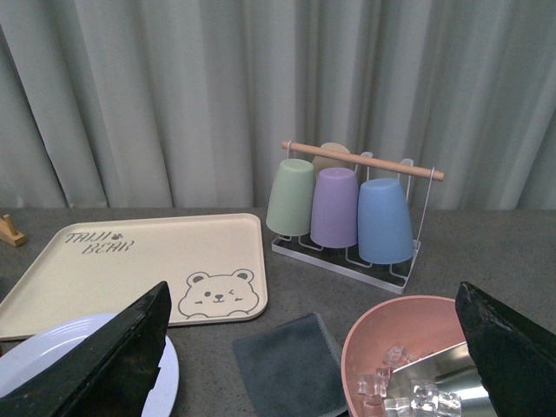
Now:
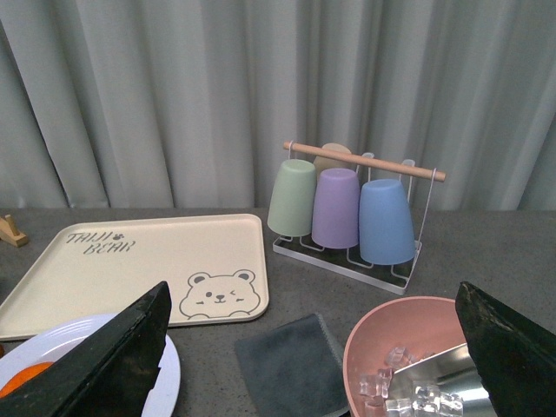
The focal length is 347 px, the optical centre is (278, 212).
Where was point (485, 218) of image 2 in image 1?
[484, 217]
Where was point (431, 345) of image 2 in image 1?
[429, 344]
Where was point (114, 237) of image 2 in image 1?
[113, 237]
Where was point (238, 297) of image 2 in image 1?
[237, 297]
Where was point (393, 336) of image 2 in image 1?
[392, 335]
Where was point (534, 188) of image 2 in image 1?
[533, 187]
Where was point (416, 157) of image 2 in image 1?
[415, 156]
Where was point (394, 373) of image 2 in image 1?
[393, 373]
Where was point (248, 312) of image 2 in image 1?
[247, 311]
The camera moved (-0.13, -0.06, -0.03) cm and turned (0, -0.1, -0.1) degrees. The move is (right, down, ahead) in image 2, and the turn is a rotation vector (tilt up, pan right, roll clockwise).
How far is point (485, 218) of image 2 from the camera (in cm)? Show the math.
Same point in image 1: (484, 217)
Lens distortion: small
Corrected for the turn = (484, 217) rotated by (0, 0.1, 0.1) degrees = (485, 217)
Shift in y = 217 - 218 = -1 px, too small to triangulate
Depth by eye ≈ 70.4 cm
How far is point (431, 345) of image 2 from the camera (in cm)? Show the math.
Same point in image 1: (429, 344)
Lens distortion: small
Corrected for the turn = (429, 344) rotated by (0, 0.1, 0.1) degrees = (429, 344)
Shift in x = 429 - 431 = -2 px, too small to triangulate
Depth by eye ≈ 38.2 cm
